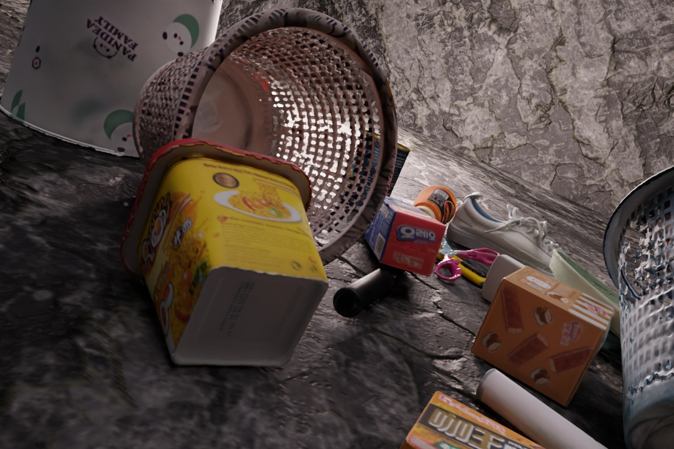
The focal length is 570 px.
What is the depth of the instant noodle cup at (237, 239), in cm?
37.6
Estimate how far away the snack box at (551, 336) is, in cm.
52.4
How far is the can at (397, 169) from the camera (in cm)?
85.3
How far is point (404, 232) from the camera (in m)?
0.623
